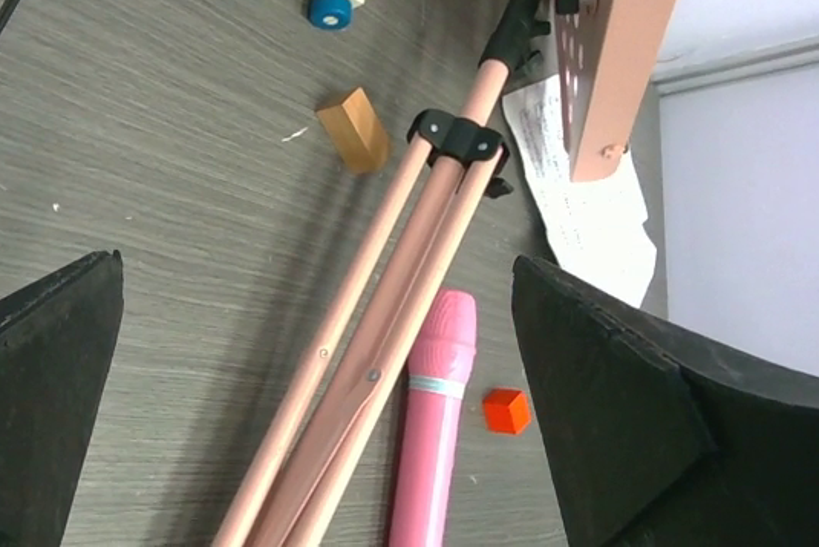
To reach the wooden block at (x=351, y=121), the orange block at (x=504, y=402) would have to move horizontally in the image, toward the left.
The wooden block at (x=351, y=121) is the target; the vertical direction the orange block at (x=504, y=402) needs to travel in the image is up.
